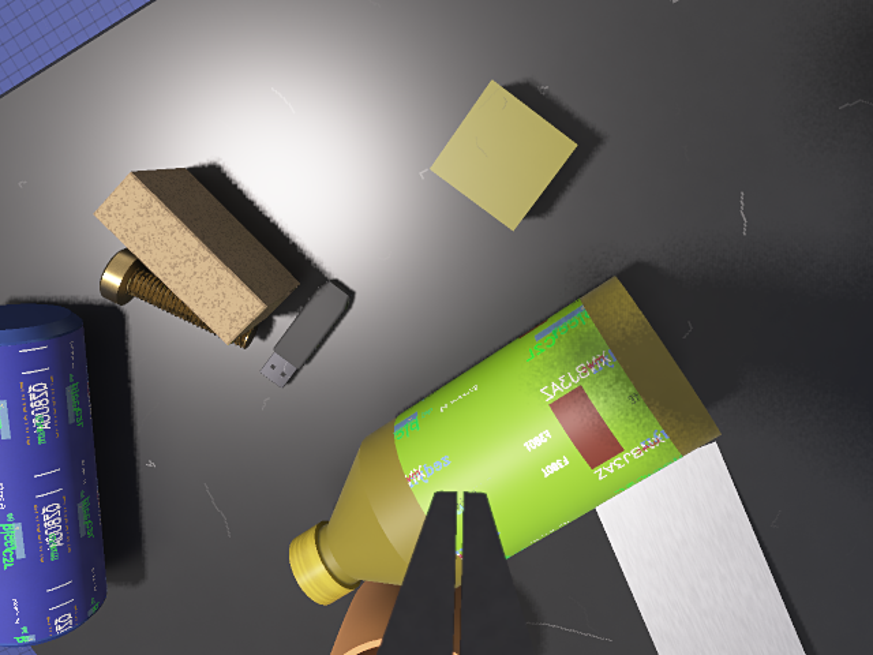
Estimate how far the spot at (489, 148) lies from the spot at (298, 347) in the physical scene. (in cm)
11.6
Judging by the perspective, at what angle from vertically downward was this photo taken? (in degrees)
15
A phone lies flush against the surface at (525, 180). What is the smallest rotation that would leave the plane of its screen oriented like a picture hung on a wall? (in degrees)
90
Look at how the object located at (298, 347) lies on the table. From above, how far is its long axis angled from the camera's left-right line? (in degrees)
53
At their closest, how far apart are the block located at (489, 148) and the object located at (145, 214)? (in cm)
7.5
